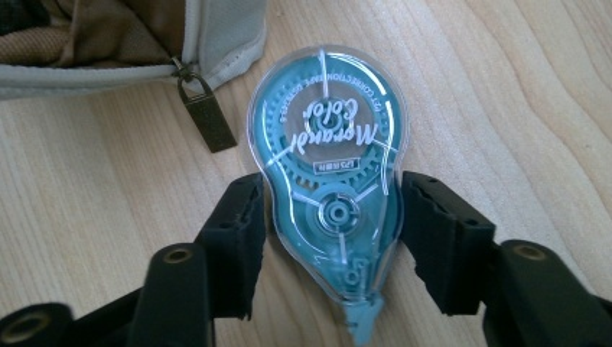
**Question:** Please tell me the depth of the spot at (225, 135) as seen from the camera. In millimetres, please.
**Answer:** approx. 106 mm

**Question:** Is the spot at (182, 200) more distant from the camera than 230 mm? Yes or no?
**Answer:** no

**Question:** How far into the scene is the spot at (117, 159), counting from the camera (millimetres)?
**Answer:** approx. 111 mm

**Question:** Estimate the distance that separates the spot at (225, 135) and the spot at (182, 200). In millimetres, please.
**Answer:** approx. 28 mm

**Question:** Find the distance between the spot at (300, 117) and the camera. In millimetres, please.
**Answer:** approx. 86 mm

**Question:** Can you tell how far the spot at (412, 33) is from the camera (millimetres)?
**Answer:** approx. 114 mm

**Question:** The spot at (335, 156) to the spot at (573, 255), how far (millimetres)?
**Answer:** approx. 93 mm

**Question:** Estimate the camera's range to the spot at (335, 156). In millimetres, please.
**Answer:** approx. 85 mm

